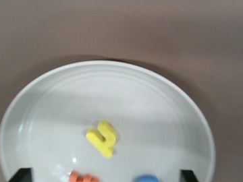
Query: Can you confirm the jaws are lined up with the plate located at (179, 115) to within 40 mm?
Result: no
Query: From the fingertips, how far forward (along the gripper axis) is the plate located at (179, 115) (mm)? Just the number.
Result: 75
